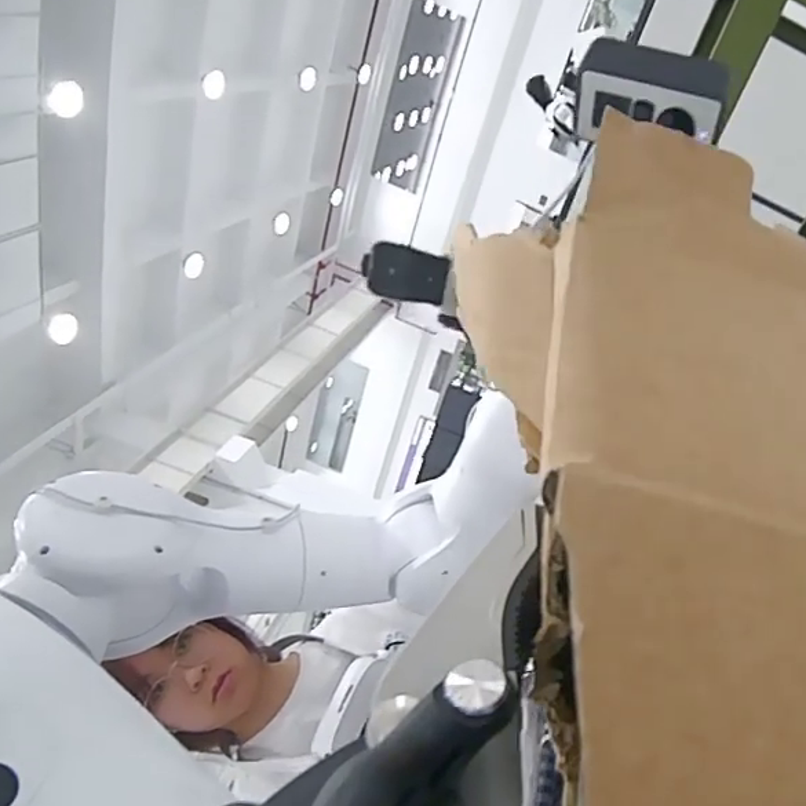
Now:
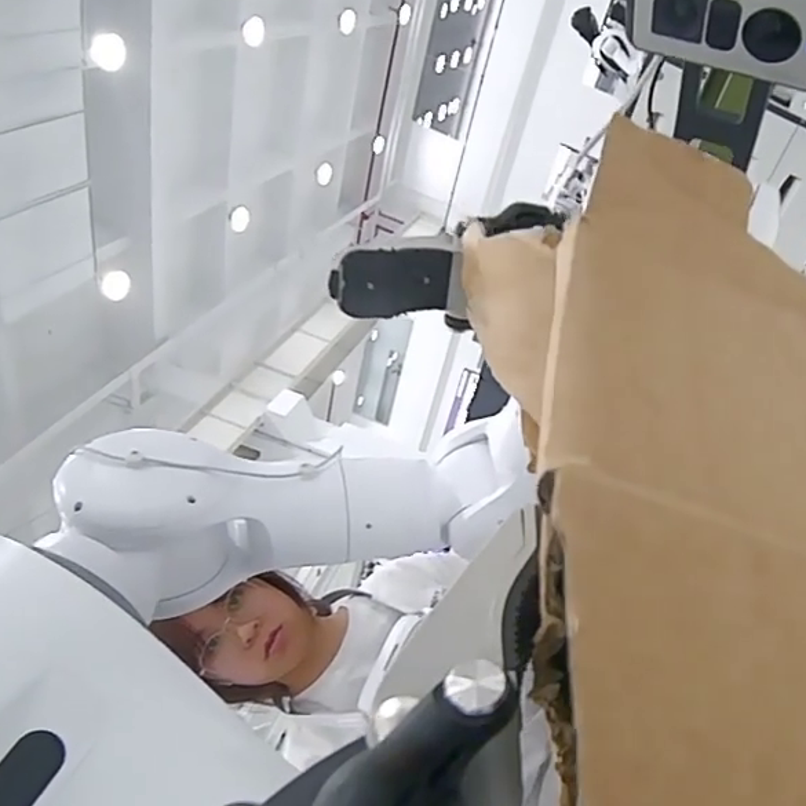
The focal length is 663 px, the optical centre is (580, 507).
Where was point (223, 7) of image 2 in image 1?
[184, 60]
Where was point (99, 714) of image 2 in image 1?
[55, 748]
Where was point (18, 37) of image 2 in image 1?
out of view
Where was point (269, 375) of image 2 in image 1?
[219, 421]
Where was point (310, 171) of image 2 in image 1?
[267, 221]
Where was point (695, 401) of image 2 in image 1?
moved
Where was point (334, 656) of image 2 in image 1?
[284, 701]
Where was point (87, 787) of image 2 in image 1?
out of view
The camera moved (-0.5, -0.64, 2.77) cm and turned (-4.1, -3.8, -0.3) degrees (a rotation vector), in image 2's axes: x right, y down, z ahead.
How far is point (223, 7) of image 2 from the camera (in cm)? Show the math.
In image 1: (184, 60)
Lens distortion: too large to triangulate
Depth by eye: about 408.9 cm
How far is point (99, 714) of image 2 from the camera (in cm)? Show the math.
In image 1: (55, 748)
Lens distortion: too large to triangulate
Depth by eye: about 33.3 cm
